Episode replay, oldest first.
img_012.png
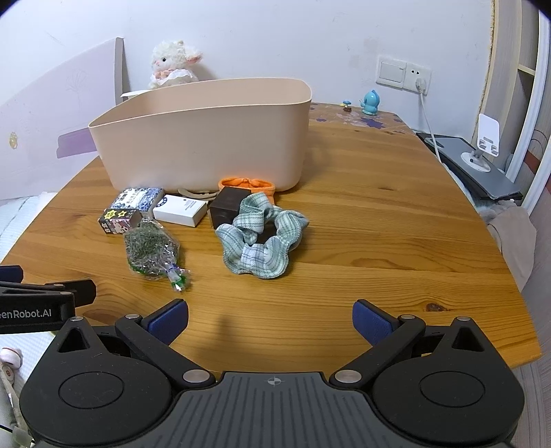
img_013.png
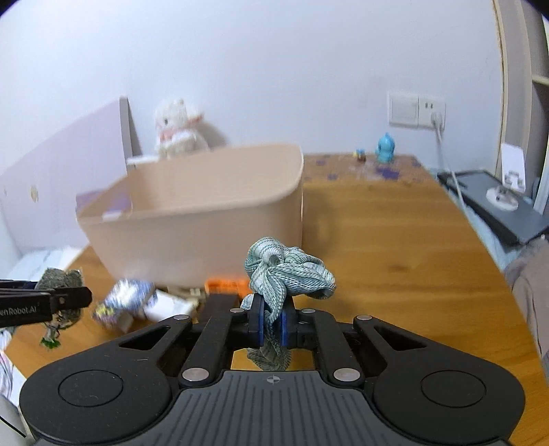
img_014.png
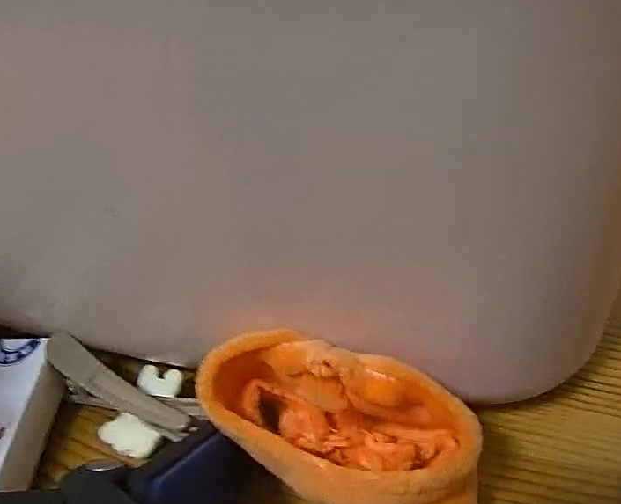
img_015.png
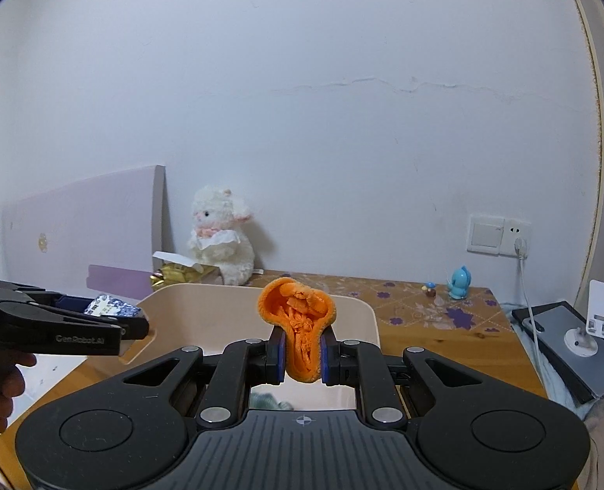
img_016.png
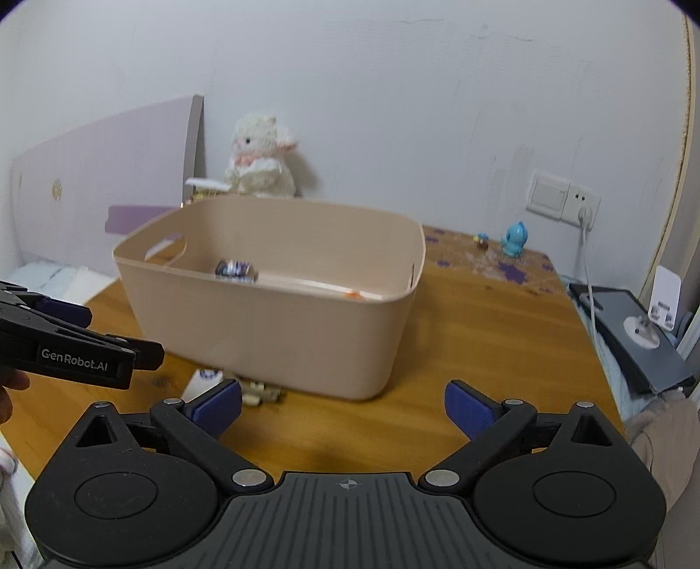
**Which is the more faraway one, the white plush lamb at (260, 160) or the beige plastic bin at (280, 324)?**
white plush lamb

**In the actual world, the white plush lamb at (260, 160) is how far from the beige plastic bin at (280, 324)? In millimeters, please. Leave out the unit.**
493

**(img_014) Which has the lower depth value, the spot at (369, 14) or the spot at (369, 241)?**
spot at (369, 14)

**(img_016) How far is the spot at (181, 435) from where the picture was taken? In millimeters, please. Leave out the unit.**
70

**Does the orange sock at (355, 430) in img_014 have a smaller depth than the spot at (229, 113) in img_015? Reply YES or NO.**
YES

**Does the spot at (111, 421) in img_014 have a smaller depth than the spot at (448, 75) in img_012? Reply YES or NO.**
YES

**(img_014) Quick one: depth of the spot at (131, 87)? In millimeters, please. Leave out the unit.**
108

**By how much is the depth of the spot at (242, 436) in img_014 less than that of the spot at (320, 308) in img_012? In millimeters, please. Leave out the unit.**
76

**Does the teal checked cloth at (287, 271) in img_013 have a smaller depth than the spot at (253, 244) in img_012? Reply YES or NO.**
YES

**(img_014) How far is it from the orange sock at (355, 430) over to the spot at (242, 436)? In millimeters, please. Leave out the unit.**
24

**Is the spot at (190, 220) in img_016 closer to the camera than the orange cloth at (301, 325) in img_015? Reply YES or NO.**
NO

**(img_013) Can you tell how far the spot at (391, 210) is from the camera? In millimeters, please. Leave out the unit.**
402

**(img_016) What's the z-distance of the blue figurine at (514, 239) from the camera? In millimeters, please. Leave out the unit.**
576

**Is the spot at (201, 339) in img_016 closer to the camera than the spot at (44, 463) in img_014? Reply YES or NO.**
NO

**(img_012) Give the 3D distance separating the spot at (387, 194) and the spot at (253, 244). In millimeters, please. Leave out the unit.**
213

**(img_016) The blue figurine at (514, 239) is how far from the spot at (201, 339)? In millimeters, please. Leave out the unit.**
574

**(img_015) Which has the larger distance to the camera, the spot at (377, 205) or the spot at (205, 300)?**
spot at (377, 205)

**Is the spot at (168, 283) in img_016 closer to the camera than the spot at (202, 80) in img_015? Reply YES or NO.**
YES

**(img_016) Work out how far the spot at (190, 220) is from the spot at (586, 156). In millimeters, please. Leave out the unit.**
749

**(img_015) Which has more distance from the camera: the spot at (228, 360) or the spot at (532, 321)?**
spot at (532, 321)

